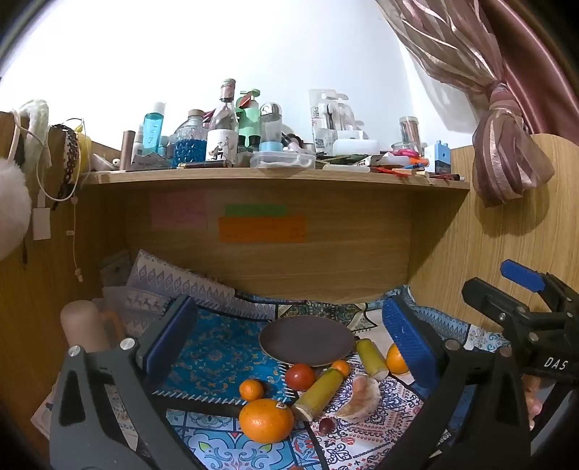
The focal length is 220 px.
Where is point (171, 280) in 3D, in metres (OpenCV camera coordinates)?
(-0.207, 0.083, 0.347)

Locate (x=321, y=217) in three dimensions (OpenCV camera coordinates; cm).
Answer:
(7.9, -3.9, 53.7)

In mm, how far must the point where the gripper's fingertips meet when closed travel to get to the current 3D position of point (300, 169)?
208

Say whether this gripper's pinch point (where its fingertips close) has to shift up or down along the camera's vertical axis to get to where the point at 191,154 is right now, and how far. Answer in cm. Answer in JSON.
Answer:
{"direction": "up", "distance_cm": 15.9}

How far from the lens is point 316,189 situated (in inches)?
20.62

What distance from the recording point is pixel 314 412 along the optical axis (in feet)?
0.716

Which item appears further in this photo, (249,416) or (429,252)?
(429,252)

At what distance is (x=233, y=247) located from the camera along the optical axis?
0.516m

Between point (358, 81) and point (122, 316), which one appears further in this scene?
point (358, 81)

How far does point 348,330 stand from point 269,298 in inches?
8.31

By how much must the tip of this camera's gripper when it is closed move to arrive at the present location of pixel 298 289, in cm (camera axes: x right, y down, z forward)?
(2.3, 10.9, 42.2)

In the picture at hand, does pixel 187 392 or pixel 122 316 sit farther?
pixel 122 316

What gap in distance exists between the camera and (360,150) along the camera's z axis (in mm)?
342

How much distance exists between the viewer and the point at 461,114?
37.0 cm

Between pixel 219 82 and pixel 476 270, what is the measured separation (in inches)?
29.75

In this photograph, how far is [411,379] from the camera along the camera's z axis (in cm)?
27.5

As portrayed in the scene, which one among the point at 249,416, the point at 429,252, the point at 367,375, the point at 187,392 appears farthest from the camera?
the point at 429,252

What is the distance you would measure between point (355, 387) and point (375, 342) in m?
0.160

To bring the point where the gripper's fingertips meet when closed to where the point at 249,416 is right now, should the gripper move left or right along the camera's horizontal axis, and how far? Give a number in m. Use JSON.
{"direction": "left", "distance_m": 0.046}

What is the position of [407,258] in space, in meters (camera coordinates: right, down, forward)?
(0.347, 0.074, 0.587)

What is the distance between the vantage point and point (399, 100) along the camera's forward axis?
21.37 inches

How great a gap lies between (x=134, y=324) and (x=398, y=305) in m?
0.433

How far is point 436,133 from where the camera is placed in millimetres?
479

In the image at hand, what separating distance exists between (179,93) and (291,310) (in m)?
0.644

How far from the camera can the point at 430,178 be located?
1.082ft

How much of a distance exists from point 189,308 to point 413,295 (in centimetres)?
62.8

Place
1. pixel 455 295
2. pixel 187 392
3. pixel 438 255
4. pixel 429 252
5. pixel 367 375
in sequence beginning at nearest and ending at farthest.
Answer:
pixel 187 392
pixel 367 375
pixel 455 295
pixel 438 255
pixel 429 252
